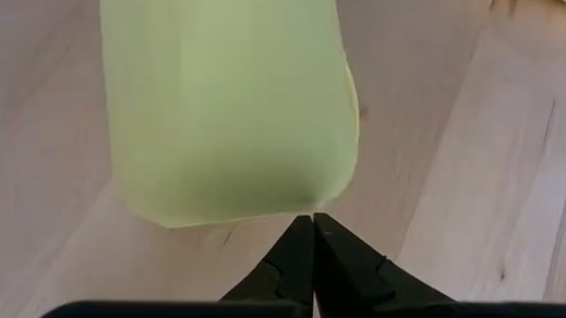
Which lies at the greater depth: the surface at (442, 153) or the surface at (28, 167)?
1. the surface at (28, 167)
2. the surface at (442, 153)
2. the surface at (442, 153)
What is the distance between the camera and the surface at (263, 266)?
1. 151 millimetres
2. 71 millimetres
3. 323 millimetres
2. 71 millimetres
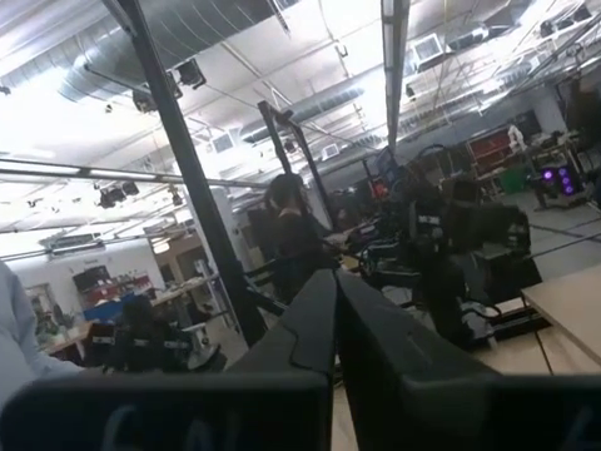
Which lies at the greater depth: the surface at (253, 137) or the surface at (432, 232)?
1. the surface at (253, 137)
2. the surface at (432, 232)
1. the surface at (253, 137)
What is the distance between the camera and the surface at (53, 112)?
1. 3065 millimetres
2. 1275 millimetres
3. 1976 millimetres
1. 3065 millimetres
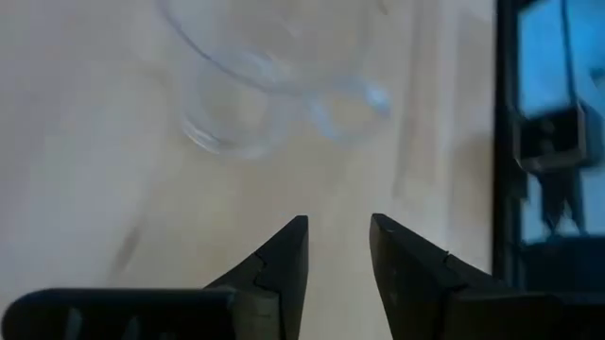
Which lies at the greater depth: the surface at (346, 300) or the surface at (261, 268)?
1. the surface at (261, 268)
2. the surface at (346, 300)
2. the surface at (346, 300)
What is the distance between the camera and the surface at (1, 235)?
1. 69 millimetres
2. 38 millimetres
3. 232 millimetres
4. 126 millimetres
4. 126 millimetres
